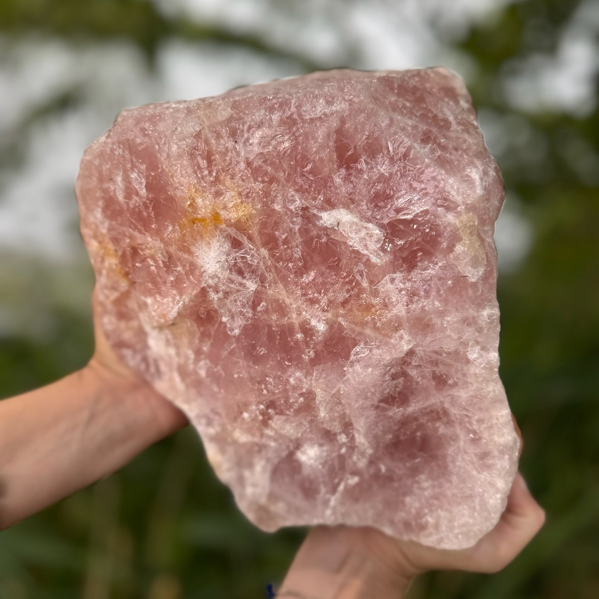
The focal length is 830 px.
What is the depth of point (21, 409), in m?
0.448
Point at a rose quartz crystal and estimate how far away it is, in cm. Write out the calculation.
Pixel: (318, 294)
Opposite edges: (199, 100), (465, 546)
Apparent size = √((465 − 199)² + (546 − 100)²) = 519 px
Physical size ≈ 26.0 cm
Distance = focal length × physical size / apparent size = 830 × 26.0 / 519 = 41.6 cm
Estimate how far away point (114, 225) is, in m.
0.428
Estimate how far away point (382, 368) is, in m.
0.416
